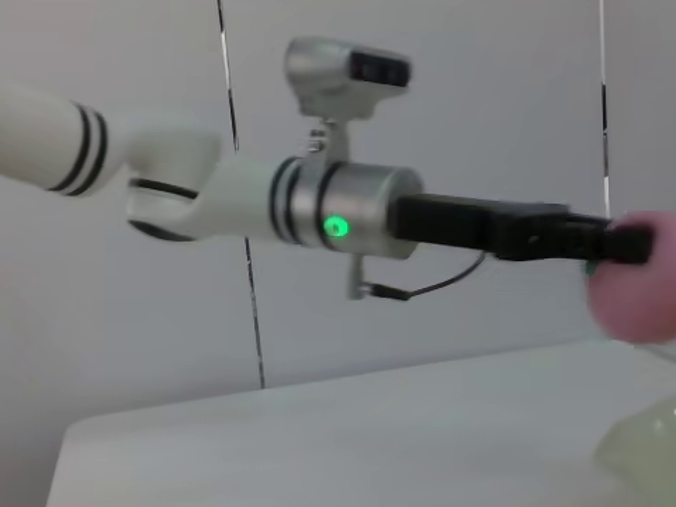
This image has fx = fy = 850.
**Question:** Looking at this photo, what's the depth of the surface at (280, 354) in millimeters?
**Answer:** approx. 908 mm

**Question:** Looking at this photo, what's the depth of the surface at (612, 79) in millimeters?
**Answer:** approx. 906 mm

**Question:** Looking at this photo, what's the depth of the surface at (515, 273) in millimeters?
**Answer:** approx. 939 mm

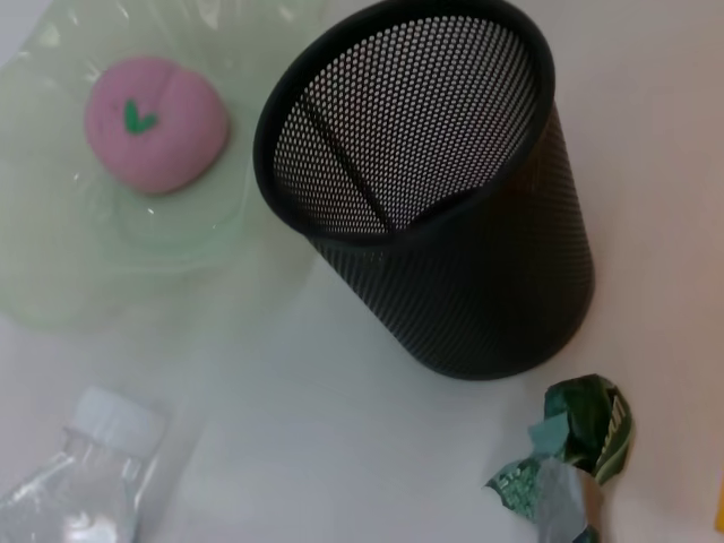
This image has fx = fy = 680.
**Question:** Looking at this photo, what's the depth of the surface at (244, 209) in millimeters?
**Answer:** approx. 322 mm

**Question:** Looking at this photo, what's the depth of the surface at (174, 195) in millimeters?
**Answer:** approx. 342 mm

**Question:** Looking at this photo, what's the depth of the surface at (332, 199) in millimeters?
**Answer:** approx. 226 mm

